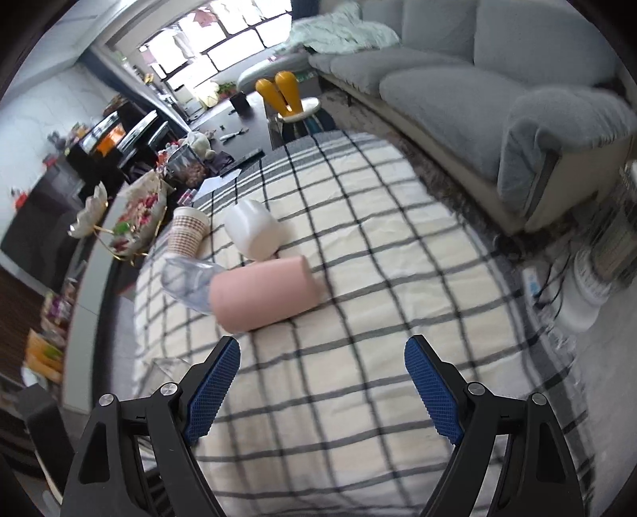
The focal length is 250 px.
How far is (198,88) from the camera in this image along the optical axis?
299.7 centimetres

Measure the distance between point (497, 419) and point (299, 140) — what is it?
53.8cm

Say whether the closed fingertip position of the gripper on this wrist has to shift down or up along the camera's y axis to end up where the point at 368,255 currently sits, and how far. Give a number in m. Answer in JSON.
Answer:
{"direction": "up", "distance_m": 0.058}

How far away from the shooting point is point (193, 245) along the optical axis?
376mm

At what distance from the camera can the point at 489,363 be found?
186mm

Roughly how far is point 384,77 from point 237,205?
3.268 ft

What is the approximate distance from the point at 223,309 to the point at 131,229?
0.64 meters

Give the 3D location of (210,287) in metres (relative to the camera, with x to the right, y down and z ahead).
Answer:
(-0.121, 0.015, 0.249)

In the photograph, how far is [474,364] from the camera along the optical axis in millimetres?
191

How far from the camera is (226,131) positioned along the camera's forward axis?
3.159 ft

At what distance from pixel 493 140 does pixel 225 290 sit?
2.109 feet

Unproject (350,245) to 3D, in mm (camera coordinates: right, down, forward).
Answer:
(35, -35, 302)

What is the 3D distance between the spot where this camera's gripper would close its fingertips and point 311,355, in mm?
133

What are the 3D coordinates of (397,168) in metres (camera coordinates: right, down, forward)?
(0.116, -0.163, 0.341)

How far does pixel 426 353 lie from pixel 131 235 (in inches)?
32.13

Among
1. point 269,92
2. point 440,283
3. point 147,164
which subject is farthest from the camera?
point 147,164

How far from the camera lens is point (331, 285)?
0.28 metres

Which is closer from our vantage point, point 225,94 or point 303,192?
point 303,192

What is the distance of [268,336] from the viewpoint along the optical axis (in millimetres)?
279

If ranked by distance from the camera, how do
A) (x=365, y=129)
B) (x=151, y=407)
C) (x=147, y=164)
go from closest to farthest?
(x=151, y=407) → (x=365, y=129) → (x=147, y=164)

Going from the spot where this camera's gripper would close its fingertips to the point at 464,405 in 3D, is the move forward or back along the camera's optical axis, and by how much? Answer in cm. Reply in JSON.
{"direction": "back", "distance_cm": 6.5}

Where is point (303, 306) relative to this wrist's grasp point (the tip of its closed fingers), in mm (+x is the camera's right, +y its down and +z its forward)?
(-20, -3, 124)

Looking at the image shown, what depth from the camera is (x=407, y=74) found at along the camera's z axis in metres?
0.70

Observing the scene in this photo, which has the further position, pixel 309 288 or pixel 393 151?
pixel 393 151

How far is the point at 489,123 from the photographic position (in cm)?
42.9

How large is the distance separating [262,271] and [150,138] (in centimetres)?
291.4

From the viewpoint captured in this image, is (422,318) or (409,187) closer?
(422,318)
